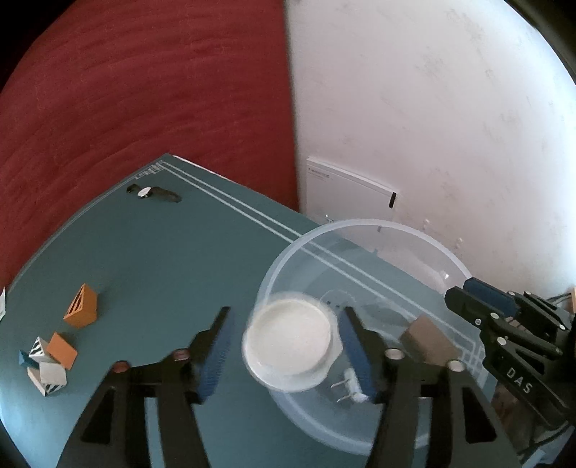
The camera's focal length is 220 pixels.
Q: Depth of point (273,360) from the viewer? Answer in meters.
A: About 0.105 m.
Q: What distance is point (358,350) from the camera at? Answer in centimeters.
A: Estimated at 8.3 cm.
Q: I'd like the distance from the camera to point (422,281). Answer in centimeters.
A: The camera is 21.8 cm from point (422,281).
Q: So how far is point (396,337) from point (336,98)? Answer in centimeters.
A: Around 75.4 cm.
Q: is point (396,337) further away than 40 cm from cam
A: No
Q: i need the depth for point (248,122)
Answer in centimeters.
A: Roughly 63.6 cm from the viewpoint.
